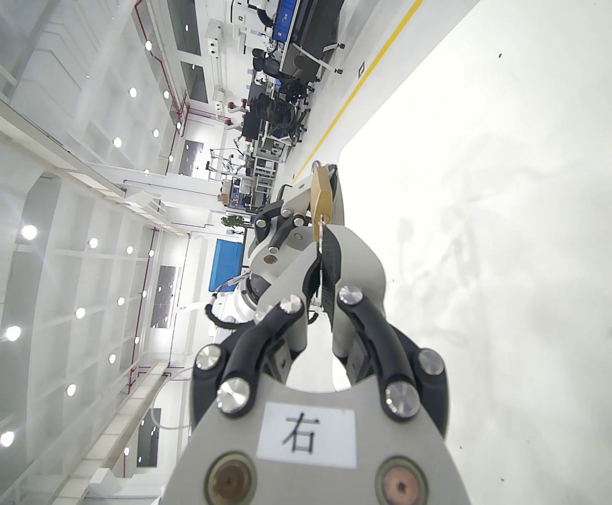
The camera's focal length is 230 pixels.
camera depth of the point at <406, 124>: 0.37 m
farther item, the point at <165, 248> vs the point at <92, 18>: the point at <165, 248>
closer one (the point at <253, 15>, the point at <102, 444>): the point at <253, 15>
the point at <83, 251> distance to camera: 3.55 m
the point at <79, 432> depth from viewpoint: 3.37 m
